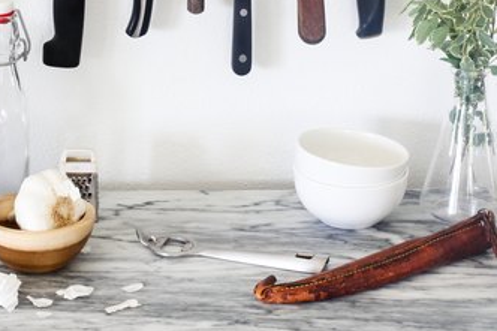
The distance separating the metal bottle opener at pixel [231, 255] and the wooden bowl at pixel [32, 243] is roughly 0.18m.
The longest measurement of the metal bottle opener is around 0.17m.
